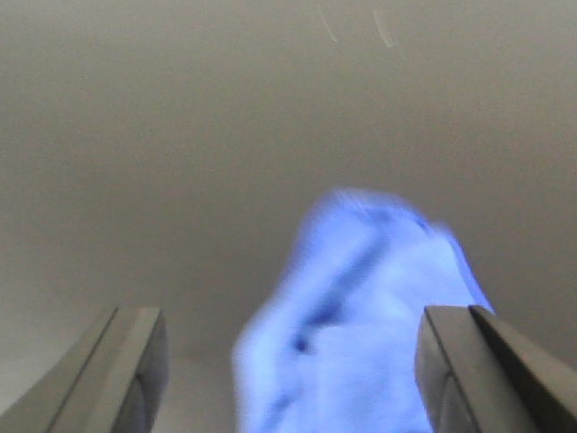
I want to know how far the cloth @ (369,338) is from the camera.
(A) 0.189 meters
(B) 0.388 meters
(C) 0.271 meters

C

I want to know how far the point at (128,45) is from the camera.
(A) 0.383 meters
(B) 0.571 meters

A

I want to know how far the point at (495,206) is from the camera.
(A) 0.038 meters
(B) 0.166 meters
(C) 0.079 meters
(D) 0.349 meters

D

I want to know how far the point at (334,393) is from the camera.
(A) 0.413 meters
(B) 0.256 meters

B

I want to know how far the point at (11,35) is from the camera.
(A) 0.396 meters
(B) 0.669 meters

A

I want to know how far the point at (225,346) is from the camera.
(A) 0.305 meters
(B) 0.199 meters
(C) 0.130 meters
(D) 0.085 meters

A

